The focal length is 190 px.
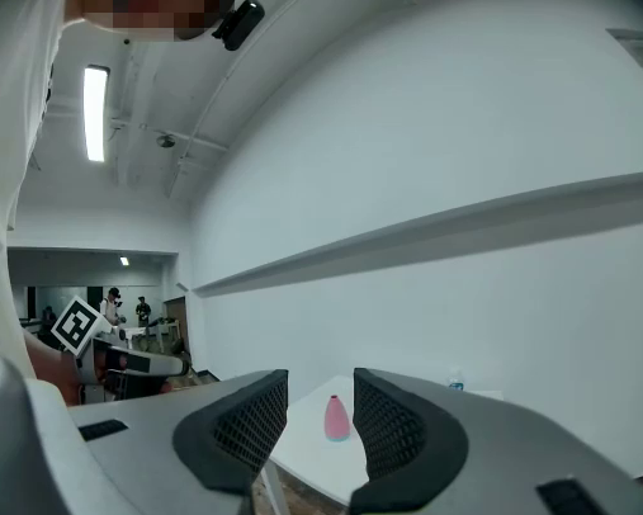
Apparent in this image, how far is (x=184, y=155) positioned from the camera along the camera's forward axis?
6.778 feet

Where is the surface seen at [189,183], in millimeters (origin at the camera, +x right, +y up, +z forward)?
(-2251, 1327, 2859)

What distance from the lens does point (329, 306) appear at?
44.99 inches

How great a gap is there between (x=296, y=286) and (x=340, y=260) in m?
0.420

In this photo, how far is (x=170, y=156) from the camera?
2367mm

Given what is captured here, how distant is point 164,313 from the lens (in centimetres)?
442.1

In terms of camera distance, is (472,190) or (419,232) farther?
(419,232)

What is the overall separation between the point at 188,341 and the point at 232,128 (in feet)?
14.685

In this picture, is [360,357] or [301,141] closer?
[360,357]

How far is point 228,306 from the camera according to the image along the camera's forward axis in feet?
7.010

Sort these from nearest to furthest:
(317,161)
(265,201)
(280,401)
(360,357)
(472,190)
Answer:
(280,401), (472,190), (360,357), (317,161), (265,201)

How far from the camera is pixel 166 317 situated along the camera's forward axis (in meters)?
4.430

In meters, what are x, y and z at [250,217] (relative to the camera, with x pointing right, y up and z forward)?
(-0.602, 0.348, 1.580)

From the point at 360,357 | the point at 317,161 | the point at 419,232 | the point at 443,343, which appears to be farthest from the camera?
the point at 317,161

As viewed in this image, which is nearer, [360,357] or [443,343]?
[443,343]

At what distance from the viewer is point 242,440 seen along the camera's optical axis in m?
0.061

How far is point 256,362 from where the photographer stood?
165.0cm

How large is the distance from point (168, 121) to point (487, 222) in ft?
9.707

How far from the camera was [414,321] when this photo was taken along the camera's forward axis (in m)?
0.809

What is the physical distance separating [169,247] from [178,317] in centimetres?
279.6

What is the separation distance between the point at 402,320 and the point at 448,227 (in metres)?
0.469

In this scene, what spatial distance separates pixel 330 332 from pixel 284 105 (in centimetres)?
184.2

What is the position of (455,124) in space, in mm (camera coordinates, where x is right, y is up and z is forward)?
(539, 546, 618)
